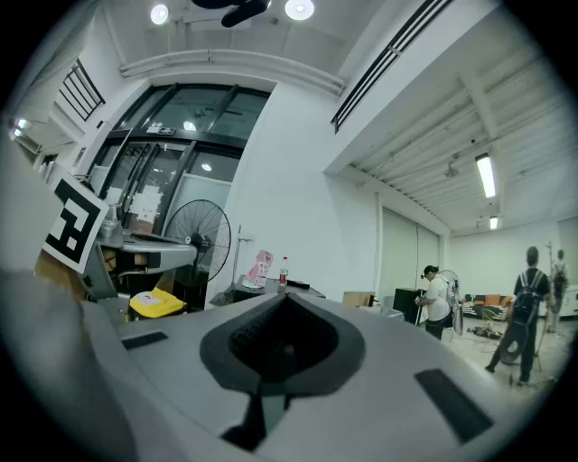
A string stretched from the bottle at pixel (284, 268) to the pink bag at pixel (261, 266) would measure 0.24 m.
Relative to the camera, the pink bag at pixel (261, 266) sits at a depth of 0.88 m.
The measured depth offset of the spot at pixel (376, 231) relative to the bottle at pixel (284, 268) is 1.01 m.
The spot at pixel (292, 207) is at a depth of 1.72 m.
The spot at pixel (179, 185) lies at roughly 1.67 m from the camera.
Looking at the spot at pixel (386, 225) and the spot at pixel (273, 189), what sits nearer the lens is the spot at pixel (273, 189).
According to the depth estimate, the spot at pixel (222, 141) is 1.84 m from the camera.
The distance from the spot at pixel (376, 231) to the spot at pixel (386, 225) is 0.62 m.
